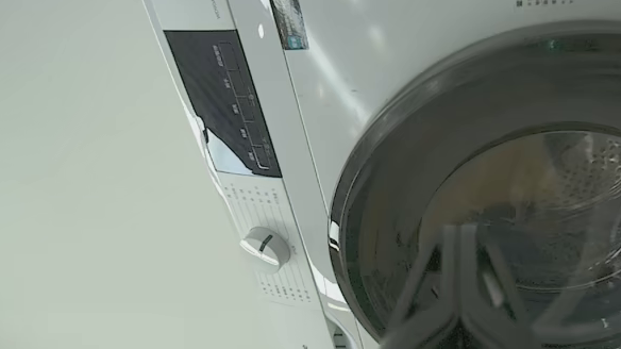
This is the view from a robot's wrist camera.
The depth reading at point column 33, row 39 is 4.1 ft.
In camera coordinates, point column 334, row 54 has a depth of 1.5 ft.
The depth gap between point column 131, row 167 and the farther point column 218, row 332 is 0.9 ft.
